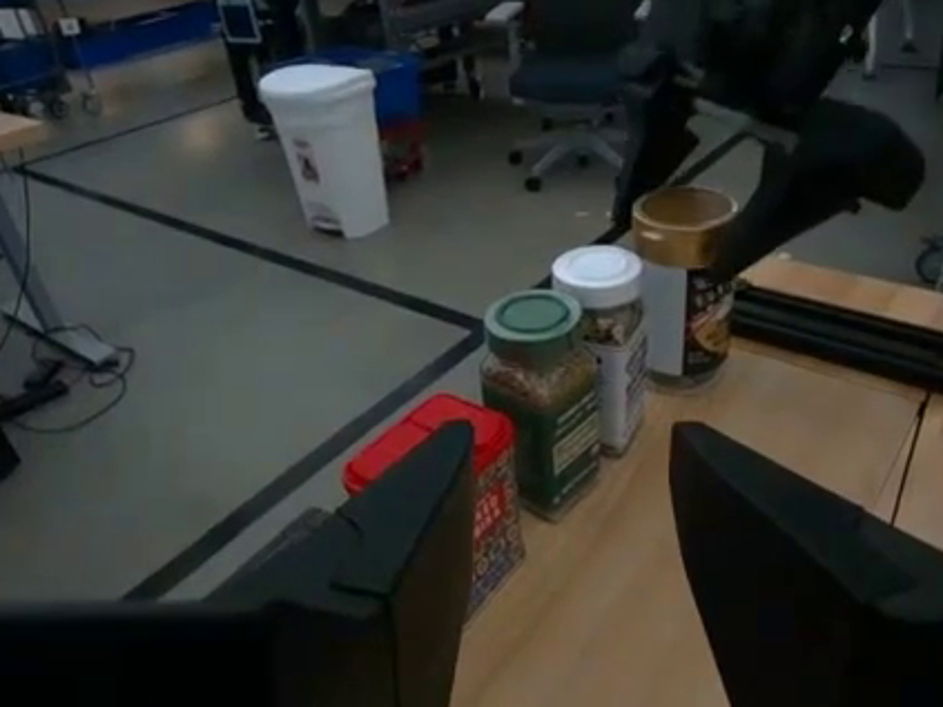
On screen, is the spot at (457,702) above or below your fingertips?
Below

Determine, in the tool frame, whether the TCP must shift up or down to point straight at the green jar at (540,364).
Down

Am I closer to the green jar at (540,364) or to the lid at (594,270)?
The green jar

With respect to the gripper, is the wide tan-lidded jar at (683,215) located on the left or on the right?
Right

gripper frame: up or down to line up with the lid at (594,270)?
Down

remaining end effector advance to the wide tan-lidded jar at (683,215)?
29.7 cm

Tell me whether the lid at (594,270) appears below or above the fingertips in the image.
Above

